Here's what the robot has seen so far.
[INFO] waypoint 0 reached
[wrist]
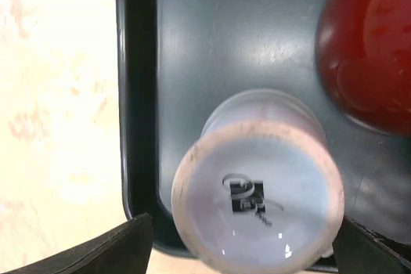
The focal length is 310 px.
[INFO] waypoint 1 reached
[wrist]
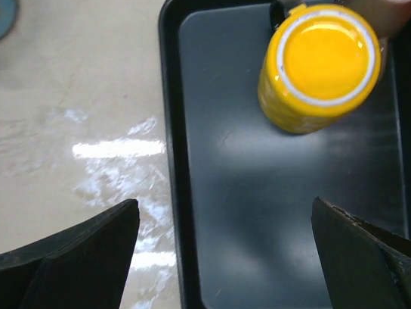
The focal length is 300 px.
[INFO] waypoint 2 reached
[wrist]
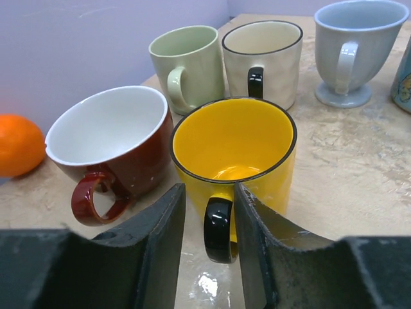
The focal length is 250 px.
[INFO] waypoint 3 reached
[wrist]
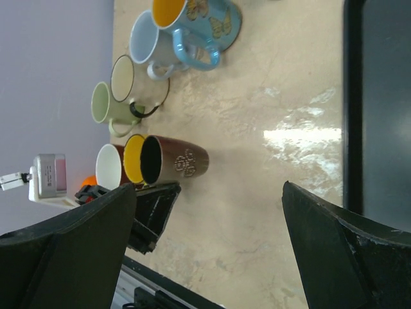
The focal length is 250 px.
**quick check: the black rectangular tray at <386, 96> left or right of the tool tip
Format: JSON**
{"value": "right"}

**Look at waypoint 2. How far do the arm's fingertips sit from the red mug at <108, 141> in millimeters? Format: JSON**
{"value_mm": 163}

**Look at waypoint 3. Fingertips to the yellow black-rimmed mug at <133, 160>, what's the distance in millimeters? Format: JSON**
{"value_mm": 356}

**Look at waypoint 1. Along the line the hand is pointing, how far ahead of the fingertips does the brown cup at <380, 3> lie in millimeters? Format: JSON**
{"value_mm": 145}

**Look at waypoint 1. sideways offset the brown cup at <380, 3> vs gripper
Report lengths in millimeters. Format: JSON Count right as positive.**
{"right_mm": 111}

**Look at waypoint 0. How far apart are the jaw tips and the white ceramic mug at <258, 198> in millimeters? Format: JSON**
{"value_mm": 32}

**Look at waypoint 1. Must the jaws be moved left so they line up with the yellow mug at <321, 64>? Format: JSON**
{"value": false}

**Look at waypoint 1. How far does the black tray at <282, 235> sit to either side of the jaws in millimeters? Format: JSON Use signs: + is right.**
{"right_mm": 56}

